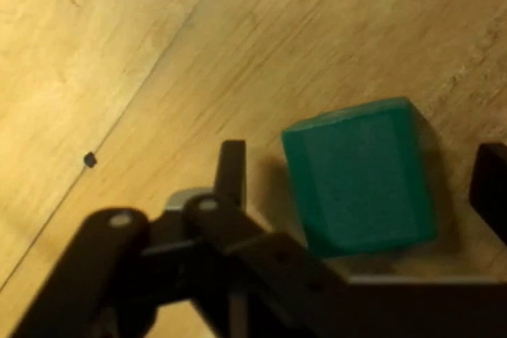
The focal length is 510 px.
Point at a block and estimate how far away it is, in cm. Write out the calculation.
Position in the image: (360, 179)
Opposite edges: (291, 194), (425, 168)
Size in pixels = sqrt((425 - 291)**2 + (194 - 168)**2) = 136 px
Real size ~ 4.3 cm
Distance = focal length * real size / size in pixels = 510 * 4.3 / 136 = 16.1 cm
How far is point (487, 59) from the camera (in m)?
0.17
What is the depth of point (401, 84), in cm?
17.8
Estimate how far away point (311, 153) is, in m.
0.16
